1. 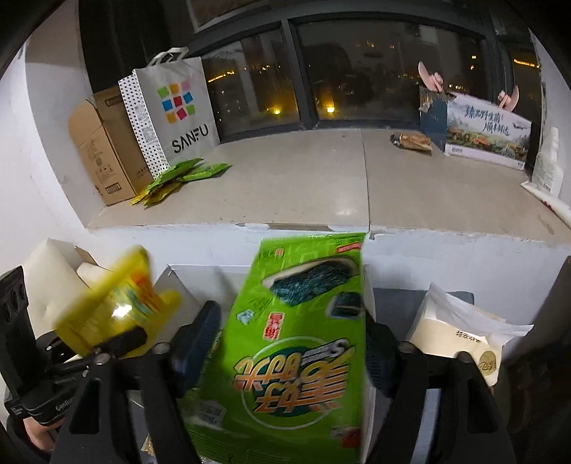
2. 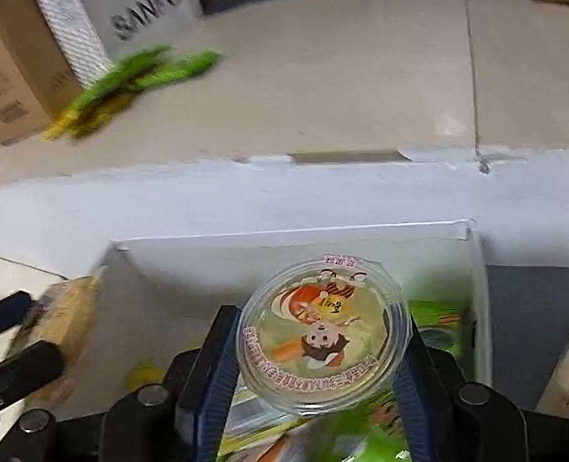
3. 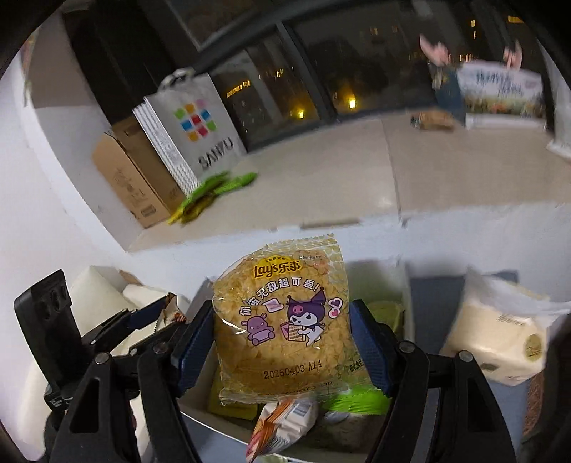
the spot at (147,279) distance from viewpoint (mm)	831
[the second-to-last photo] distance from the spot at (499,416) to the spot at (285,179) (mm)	271
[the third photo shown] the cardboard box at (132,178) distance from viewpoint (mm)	586
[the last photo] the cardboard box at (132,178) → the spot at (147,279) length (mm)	455
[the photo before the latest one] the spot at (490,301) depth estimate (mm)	301
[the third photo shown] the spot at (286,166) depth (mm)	518
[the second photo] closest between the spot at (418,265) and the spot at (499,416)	spot at (499,416)
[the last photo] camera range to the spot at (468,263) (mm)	226
